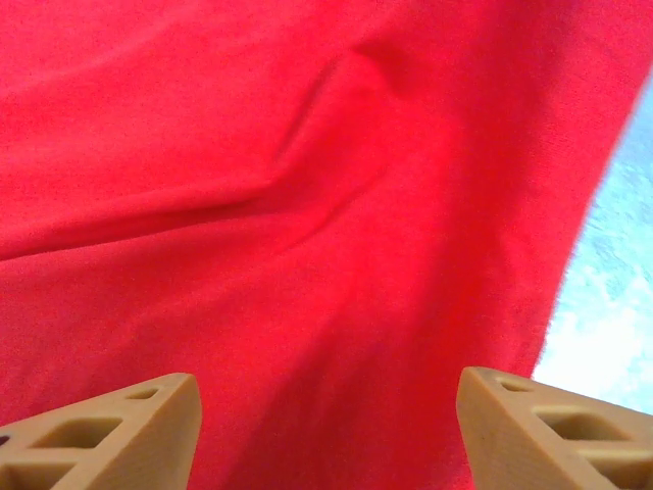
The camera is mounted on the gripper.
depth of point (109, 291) 16.2 cm
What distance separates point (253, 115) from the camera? 18.9 cm
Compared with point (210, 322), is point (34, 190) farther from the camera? Yes
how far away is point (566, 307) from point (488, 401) 10.4 cm
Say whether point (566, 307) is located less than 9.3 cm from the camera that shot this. No
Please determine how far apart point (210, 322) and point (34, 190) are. 10.8 cm
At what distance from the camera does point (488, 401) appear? 7.8 cm
